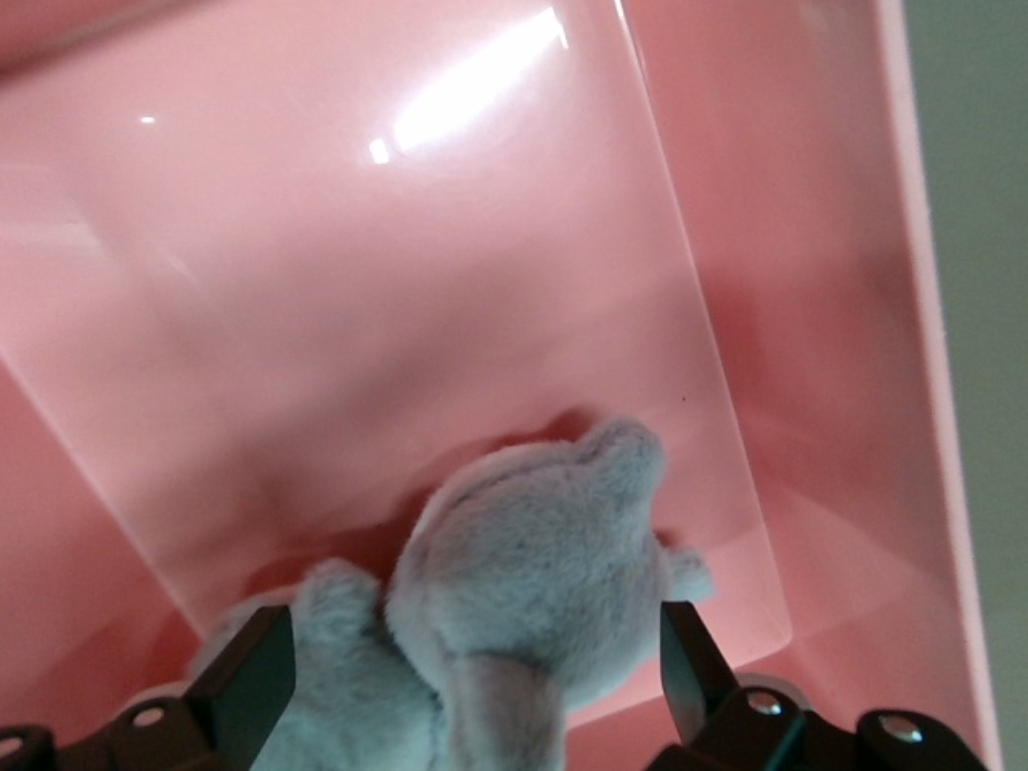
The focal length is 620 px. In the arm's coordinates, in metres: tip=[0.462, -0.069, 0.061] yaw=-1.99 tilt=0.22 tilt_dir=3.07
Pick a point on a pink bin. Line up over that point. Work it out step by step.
Pink bin: pixel (333, 249)
Where the gripper would land: (476, 614)
Gap right in the picture: about -0.040 m
Gap up in the picture: about 0.090 m
Picture right, in the arm's axes = (cos(yaw), sin(yaw)) = (cos(-1.99), sin(-1.99)) = (-0.407, -0.913)
Picture up, in the arm's axes = (-sin(yaw), cos(yaw)) = (0.913, -0.407)
Move = gap right * picture right + gap up * picture up = -0.040 * (-0.407, -0.913) + 0.090 * (0.913, -0.407) = (0.098, 0.000) m
Goal = tip + move = (0.462, -0.069) + (0.098, 0.000) = (0.560, -0.069) m
Length of the move = sqrt(0.098^2 + 0.000^2) = 0.098 m
Lined up already (within 0.02 m)? 0.098 >= 0.02, so no
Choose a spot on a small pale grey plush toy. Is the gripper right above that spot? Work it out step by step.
Small pale grey plush toy: pixel (534, 579)
Where the gripper would land: (476, 614)
Gap right in the picture: about 0.015 m
Gap up in the picture: about 0.011 m
Picture right, in the arm's axes = (cos(yaw), sin(yaw)) = (cos(-1.99), sin(-1.99)) = (-0.407, -0.913)
Picture up, in the arm's axes = (-sin(yaw), cos(yaw)) = (0.913, -0.407)
Move = gap right * picture right + gap up * picture up = 0.015 * (-0.407, -0.913) + 0.011 * (0.913, -0.407) = (0.004, -0.018) m
Goal = tip + move = (0.462, -0.069) + (0.004, -0.018) = (0.466, -0.087) m
Length of the move = sqrt(0.004^2 + (-0.018)^2) = 0.018 m
Lined up (within 0.02 m)? 0.018 < 0.02, so yes
